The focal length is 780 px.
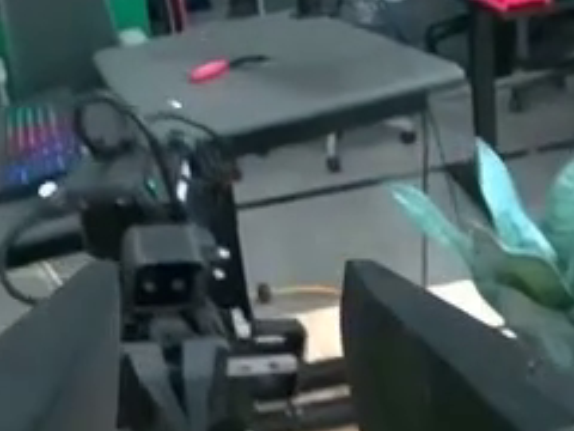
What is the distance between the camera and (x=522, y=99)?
12.326 feet

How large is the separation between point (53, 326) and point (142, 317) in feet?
1.380

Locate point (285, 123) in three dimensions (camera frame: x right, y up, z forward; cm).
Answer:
(-0.5, 12.4, 105.1)

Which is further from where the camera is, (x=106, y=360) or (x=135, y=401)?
(x=135, y=401)

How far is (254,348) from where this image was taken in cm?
51.4

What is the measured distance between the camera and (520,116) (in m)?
3.582

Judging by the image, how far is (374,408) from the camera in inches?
3.76

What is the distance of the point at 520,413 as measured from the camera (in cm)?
6.9

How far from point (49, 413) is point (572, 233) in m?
0.596

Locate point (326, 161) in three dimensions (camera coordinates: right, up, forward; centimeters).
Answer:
(15.5, 23.7, 344.5)

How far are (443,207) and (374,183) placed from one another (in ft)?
1.149

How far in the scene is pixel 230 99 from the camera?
1134mm

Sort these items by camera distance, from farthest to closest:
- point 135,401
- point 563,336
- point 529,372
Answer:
point 563,336, point 135,401, point 529,372

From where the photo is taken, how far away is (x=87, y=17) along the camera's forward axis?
3.059 m

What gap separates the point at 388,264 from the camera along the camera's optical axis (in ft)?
8.620

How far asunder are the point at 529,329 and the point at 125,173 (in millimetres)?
310

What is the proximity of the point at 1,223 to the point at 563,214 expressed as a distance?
2.422ft

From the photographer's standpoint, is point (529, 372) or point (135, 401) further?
point (135, 401)

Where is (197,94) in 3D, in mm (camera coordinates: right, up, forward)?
(-139, 185, 1175)

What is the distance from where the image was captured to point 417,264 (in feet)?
8.565

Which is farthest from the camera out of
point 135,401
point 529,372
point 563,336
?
point 563,336

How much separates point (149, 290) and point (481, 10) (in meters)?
2.158
